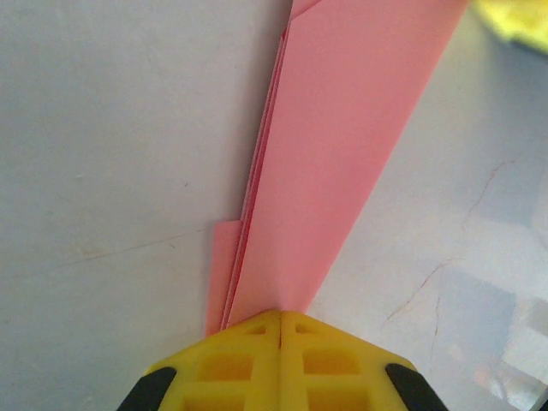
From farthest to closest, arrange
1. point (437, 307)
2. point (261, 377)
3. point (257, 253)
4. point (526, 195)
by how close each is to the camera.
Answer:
point (526, 195) → point (437, 307) → point (257, 253) → point (261, 377)

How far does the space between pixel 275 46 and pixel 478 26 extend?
0.284 feet

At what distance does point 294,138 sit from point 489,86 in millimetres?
98

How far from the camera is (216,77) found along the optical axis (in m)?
0.068

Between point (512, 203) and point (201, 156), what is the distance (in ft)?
0.556

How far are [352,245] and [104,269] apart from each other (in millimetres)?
70

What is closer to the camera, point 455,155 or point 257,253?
point 257,253

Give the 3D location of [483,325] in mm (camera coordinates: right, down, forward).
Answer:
(119, 69, 189)

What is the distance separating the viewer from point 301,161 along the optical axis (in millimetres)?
83

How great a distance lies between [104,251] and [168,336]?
26 mm

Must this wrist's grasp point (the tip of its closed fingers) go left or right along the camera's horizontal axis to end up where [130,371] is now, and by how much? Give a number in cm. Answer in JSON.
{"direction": "left", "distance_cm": 3.3}

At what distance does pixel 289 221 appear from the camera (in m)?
0.086

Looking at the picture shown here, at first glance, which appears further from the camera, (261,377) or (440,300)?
(440,300)

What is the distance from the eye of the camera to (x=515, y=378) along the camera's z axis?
256 mm

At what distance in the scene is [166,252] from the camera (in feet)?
0.234

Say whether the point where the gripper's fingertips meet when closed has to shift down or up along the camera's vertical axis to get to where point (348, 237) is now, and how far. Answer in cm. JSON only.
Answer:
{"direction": "up", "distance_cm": 2.5}

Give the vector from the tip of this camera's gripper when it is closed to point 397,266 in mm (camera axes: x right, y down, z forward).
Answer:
(44, -12, 30)

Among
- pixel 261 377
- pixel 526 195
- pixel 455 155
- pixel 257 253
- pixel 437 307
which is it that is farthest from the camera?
pixel 526 195

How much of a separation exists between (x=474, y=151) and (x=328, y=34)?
0.091 m

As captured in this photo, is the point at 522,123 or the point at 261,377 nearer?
the point at 261,377

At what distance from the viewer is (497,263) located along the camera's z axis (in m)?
0.178

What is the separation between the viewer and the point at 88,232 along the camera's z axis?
62 millimetres

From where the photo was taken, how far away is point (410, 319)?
139mm

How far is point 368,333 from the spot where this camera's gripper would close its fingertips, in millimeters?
46

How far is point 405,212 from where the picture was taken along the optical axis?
11.8cm

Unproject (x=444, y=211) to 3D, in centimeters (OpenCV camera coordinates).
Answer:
(6.8, 0.2, 13.3)

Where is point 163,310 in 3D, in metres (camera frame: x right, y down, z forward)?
(-0.025, 0.023, 0.074)
